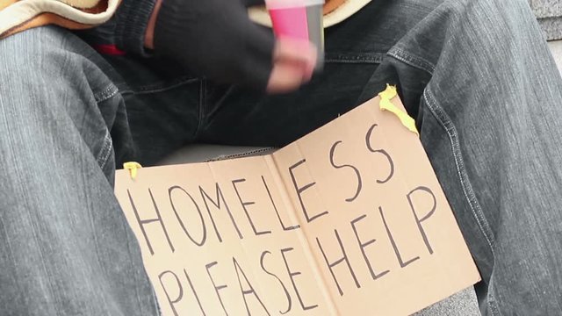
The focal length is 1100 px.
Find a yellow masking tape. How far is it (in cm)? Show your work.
Pixel: (396, 110)
Edges: (382, 91), (418, 135)
Apparent span = sqrt((418 - 382)**2 + (135 - 91)**2) = 57 px
Physical span ~ 7.0 cm
Depth = focal length * physical span / apparent span = 1100 * 7.0 / 57 = 135.1 cm
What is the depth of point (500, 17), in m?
1.268
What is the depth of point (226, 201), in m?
1.370
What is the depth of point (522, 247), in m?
1.183
